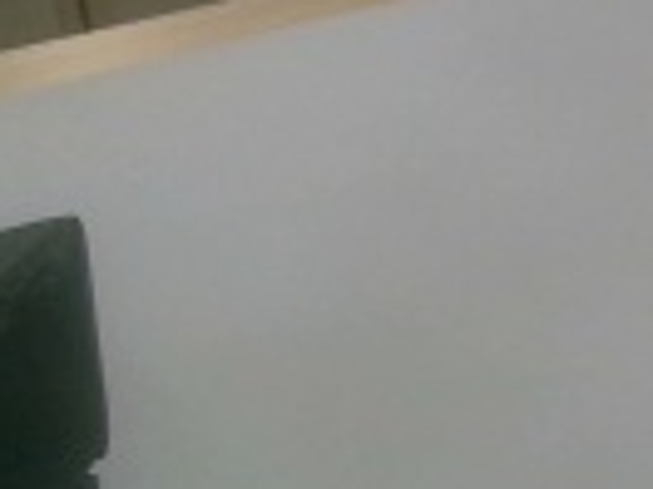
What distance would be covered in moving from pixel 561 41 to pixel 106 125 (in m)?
0.19

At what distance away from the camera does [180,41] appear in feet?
1.80

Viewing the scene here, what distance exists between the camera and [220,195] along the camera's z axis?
371 mm

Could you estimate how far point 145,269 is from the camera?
33.8cm

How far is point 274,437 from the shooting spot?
275mm

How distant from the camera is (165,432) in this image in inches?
11.01

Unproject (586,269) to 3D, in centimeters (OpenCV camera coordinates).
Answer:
(7.9, 0.8, 32.0)

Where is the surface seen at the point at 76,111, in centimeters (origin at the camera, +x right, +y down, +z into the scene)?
(-9.5, -5.2, 43.2)

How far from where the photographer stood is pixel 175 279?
1.095 feet

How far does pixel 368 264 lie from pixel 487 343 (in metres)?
0.05

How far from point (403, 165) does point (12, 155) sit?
141 millimetres

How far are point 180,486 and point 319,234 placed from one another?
0.11m

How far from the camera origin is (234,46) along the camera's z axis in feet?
1.55

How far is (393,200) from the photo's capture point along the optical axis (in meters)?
0.36

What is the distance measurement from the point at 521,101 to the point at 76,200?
0.553 ft

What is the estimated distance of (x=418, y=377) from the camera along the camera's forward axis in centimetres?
28.8

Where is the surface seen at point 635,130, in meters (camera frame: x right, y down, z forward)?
(0.115, -0.042, 0.388)
